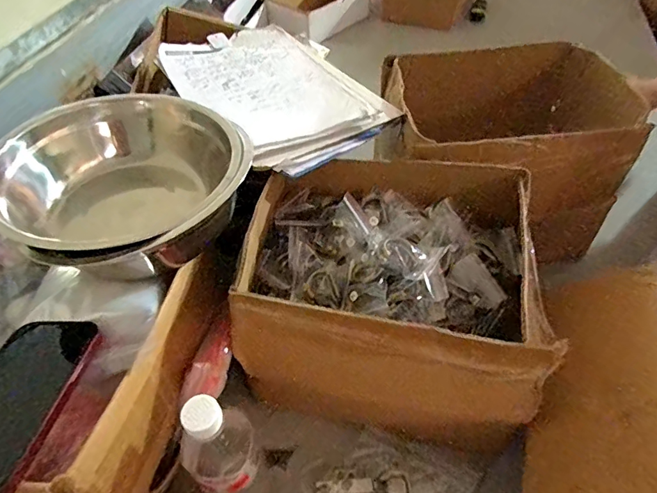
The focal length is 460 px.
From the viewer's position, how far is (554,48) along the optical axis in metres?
0.738

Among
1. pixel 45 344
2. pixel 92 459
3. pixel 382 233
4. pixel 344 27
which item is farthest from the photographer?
pixel 344 27

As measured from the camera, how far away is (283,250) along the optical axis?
55.5cm

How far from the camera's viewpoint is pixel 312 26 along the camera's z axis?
118.9cm

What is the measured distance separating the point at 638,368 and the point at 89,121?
0.621m

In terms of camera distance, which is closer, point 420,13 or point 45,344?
point 45,344

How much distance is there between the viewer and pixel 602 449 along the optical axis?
1.392 ft

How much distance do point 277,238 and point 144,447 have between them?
0.875 ft

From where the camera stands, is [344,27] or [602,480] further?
[344,27]

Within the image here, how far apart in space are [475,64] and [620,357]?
19.82 inches

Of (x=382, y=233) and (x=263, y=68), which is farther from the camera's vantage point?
(x=263, y=68)

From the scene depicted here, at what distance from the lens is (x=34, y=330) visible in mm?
399

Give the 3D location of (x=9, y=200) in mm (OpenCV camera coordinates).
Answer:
(-311, -45, 436)

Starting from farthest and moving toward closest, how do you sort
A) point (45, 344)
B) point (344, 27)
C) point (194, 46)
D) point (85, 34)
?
point (344, 27), point (194, 46), point (85, 34), point (45, 344)

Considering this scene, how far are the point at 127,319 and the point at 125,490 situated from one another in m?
0.141

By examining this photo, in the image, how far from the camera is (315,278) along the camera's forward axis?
1.732 feet

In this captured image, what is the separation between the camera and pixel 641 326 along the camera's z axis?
0.484 m

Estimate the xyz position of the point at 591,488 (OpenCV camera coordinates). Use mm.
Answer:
(225, 208, 408)

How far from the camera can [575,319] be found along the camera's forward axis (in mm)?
550

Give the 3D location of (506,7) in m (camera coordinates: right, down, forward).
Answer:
(0.514, -0.691, 1.363)

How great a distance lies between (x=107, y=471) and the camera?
352 mm

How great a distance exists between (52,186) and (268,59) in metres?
0.365

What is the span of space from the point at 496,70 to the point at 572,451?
22.96 inches
